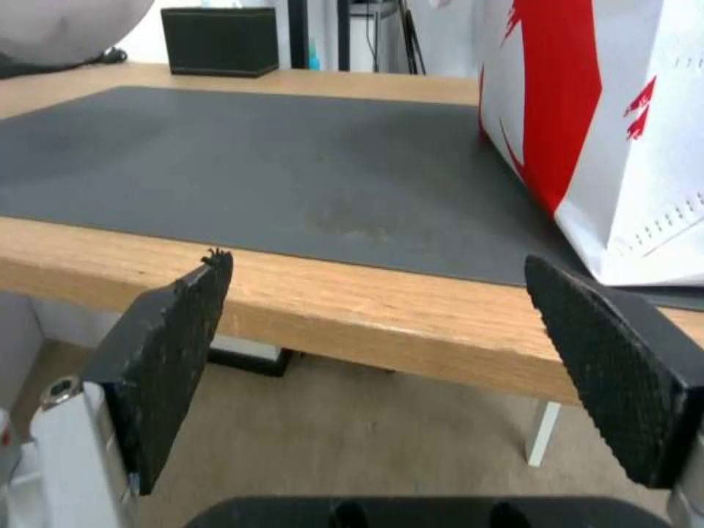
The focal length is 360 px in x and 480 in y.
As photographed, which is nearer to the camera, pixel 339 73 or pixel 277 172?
pixel 277 172

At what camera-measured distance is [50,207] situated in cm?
32.3

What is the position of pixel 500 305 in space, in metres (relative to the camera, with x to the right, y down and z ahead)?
(0.095, 0.021, 0.228)

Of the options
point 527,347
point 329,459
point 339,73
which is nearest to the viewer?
point 527,347

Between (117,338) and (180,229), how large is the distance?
230mm

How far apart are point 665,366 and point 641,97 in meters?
0.171

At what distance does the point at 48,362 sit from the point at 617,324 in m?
1.691

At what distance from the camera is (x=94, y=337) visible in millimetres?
1310

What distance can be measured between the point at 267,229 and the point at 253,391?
3.287 ft

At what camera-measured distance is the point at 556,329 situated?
112mm

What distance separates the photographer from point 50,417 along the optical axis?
0.064 m

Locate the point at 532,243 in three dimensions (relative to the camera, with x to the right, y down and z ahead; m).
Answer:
(0.138, -0.010, 0.272)

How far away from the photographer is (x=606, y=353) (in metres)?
0.089

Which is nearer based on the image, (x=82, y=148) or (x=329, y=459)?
(x=82, y=148)

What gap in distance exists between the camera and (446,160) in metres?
0.392

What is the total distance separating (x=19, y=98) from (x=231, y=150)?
1.673ft

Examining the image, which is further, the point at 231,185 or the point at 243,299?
the point at 231,185

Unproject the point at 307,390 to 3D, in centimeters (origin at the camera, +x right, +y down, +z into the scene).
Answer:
(-15.0, 32.3, 119.4)

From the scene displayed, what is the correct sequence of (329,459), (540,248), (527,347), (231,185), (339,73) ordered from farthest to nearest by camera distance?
(329,459) > (339,73) > (231,185) > (540,248) > (527,347)

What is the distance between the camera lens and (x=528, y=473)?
0.997 metres

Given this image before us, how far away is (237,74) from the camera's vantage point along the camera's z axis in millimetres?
746

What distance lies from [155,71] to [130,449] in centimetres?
91.2

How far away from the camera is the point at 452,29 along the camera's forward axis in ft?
8.915
